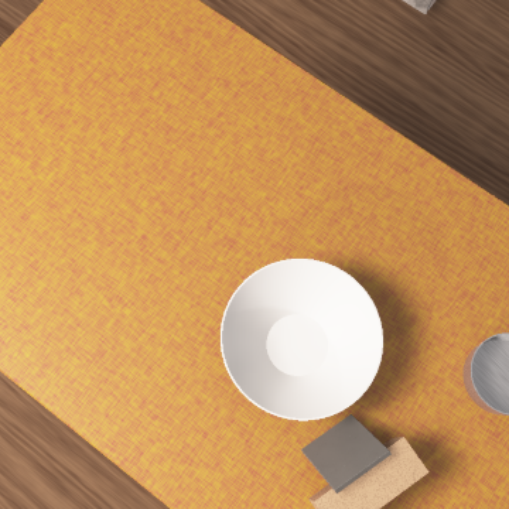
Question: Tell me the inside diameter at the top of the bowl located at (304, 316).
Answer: Around 16.6 cm.

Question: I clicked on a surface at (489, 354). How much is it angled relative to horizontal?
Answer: Around 0 deg.

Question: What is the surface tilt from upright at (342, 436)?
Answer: Around 37 deg.

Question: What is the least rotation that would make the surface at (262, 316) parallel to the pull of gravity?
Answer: Around 43 deg.

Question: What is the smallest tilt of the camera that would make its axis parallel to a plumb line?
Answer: Around 16 deg.

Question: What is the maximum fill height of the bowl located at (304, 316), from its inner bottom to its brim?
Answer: Around 5.4 cm.

